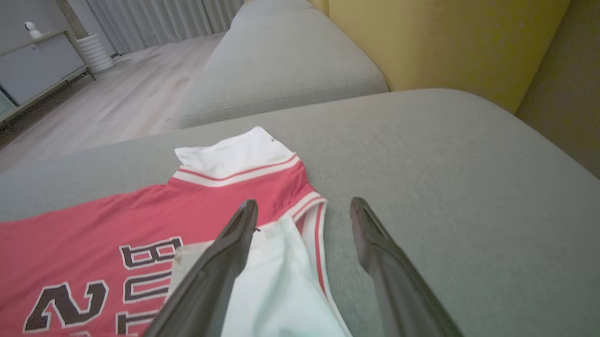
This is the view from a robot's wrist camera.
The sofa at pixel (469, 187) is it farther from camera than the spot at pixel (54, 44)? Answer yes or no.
No.
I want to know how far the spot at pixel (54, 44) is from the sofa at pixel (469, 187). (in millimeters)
3234 mm.
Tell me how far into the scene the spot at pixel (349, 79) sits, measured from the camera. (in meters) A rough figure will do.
0.55 m.
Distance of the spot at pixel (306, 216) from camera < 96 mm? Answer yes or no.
No.
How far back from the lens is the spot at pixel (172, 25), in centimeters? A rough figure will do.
304 cm.
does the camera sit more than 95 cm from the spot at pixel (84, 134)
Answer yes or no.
Yes.
